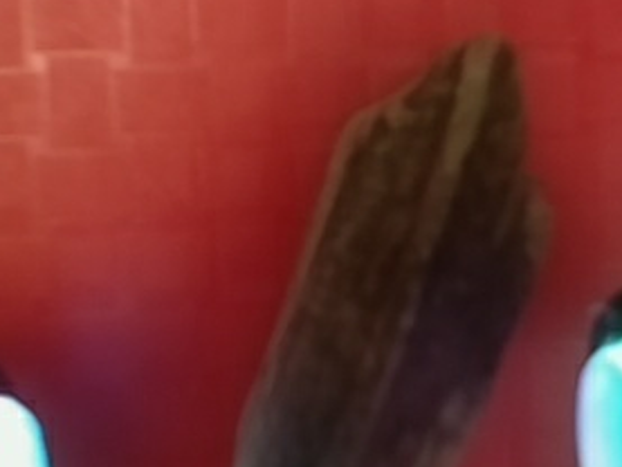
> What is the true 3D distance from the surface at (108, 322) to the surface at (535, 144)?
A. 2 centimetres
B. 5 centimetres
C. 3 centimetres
B
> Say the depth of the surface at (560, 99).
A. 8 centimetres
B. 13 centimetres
A
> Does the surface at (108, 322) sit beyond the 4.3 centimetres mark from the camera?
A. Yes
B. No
A
